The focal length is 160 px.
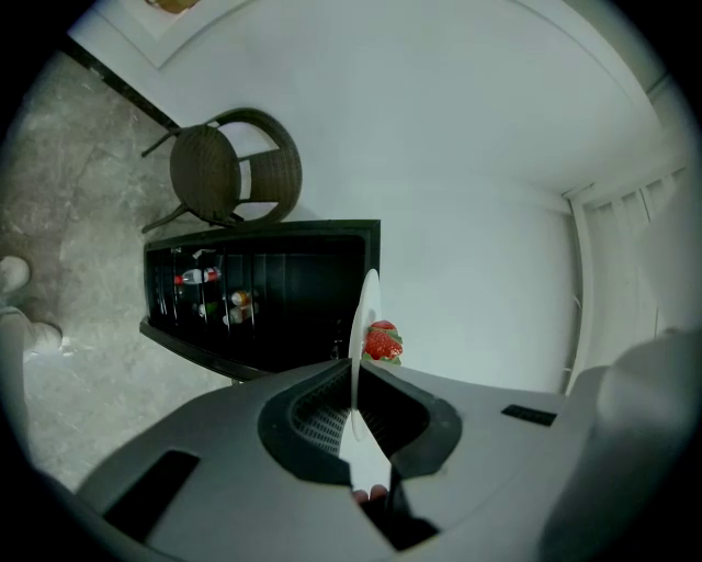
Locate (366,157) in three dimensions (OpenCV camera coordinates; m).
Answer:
(0.089, -0.743, 0.869)

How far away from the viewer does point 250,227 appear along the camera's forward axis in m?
0.37

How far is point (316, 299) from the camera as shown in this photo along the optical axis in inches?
26.28

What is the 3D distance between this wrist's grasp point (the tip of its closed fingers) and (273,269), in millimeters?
675

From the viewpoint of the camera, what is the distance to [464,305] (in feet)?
2.78

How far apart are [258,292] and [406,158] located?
1.10m

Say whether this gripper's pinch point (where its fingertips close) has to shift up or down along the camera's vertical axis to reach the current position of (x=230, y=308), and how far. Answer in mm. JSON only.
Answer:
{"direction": "down", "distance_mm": 72}

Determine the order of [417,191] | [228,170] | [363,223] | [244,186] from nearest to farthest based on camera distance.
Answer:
1. [363,223]
2. [228,170]
3. [244,186]
4. [417,191]

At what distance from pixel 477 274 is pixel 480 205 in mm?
434

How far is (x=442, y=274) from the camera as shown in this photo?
86.4 centimetres

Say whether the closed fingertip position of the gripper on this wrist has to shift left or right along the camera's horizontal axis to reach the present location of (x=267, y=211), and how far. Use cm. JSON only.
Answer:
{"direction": "left", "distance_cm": 43.6}

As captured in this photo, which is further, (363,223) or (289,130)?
(289,130)

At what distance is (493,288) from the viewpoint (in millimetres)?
821

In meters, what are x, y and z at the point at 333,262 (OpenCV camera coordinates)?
(-0.072, -0.068, 0.653)

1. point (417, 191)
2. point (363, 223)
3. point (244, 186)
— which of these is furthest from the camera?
point (417, 191)

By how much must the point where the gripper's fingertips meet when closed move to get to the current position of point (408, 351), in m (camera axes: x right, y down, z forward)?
(0.318, 0.363, 0.778)

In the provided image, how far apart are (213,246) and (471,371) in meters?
1.43

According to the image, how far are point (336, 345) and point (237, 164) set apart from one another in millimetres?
968

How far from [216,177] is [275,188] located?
284 millimetres

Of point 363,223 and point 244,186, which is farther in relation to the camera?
point 244,186

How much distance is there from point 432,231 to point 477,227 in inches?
11.74

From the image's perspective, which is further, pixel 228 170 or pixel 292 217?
pixel 292 217

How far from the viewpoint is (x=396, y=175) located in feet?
2.88

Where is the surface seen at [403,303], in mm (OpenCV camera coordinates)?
(284, 131, 896)

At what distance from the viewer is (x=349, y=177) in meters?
0.91

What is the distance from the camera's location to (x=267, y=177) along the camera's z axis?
2.322 feet

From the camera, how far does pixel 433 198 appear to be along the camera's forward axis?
0.86 m
